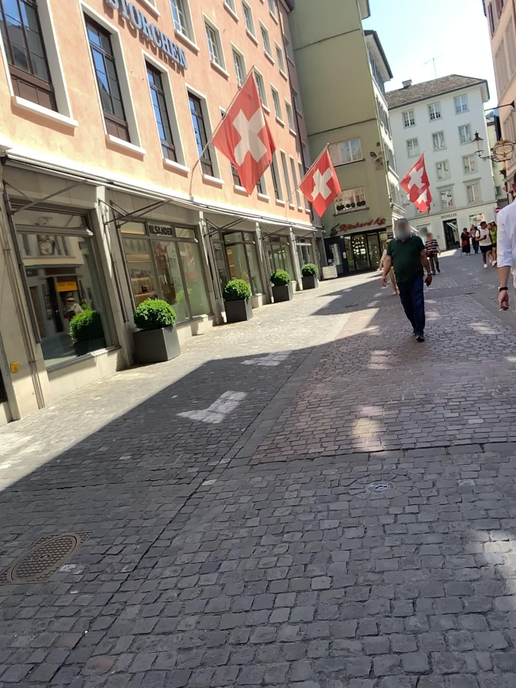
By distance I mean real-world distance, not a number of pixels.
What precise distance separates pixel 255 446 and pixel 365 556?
198 cm

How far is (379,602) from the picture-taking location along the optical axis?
2.19m

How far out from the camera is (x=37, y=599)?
2744 millimetres

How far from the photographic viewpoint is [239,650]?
6.82 ft

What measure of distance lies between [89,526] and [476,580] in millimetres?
2239

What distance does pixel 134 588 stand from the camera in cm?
267

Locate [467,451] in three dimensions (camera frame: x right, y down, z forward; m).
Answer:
(1.28, 0.67, 3.52)

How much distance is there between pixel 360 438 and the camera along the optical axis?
13.6 feet

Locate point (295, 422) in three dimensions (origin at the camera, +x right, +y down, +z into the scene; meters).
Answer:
(0.31, 0.68, 4.88)

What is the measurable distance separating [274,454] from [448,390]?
170 centimetres

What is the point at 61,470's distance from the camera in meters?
4.59

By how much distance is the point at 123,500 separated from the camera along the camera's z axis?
378 cm

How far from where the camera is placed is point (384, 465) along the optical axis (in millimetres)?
3566

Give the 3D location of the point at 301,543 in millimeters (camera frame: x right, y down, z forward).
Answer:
(203, 972, 2781)

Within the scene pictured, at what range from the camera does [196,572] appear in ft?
8.85

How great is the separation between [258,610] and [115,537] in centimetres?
124
